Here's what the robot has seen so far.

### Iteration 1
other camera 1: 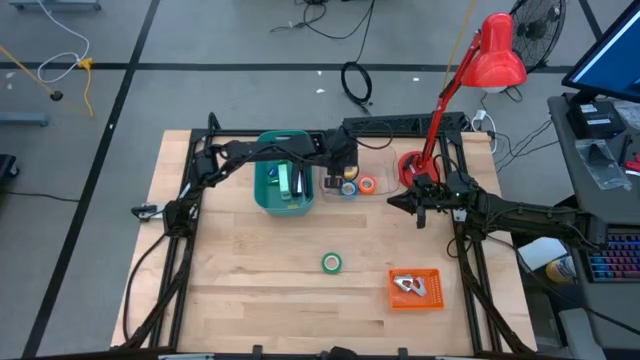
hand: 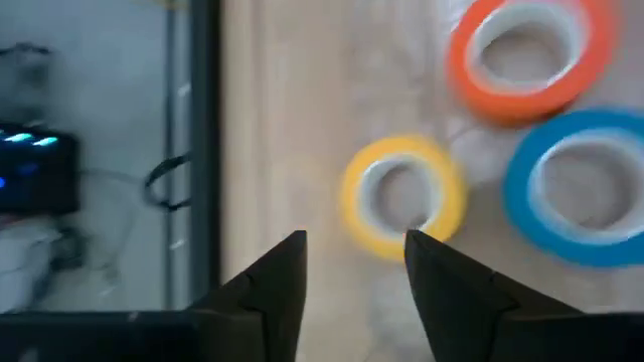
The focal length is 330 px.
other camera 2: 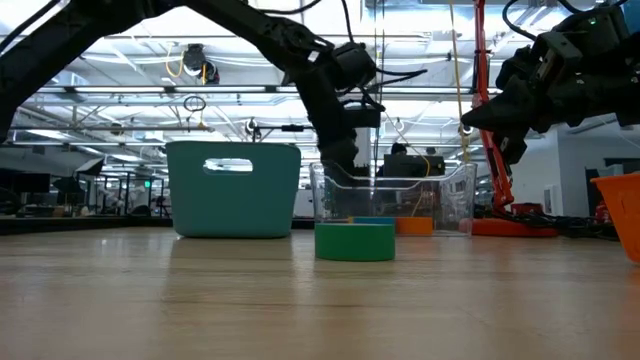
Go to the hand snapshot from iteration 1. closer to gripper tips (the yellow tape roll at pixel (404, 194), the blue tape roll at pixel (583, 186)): The yellow tape roll
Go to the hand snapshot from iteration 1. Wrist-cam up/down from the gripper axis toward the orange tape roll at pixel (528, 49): Up

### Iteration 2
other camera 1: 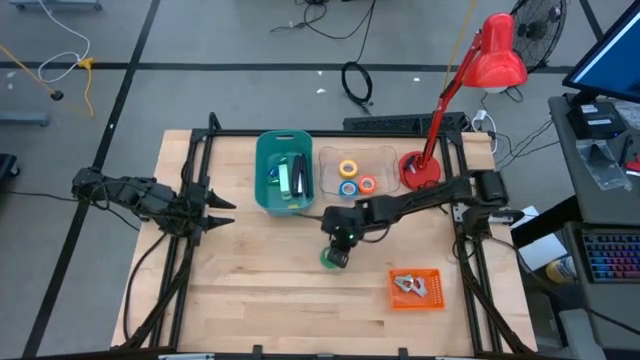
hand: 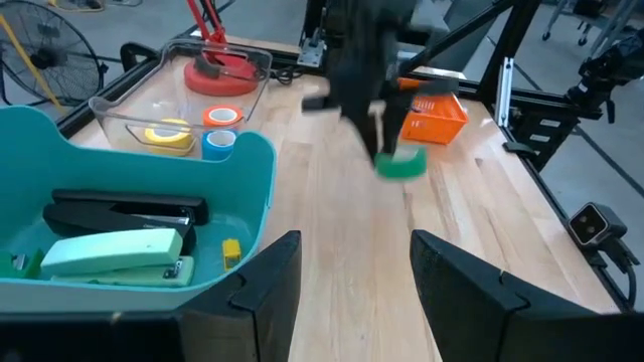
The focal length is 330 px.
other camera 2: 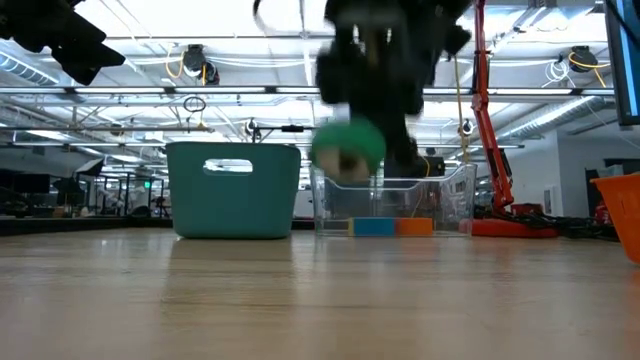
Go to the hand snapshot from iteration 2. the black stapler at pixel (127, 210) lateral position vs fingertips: Left by 220 mm
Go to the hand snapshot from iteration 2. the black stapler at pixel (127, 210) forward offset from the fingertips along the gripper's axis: 215 mm
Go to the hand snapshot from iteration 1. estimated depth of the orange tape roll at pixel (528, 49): 154 mm
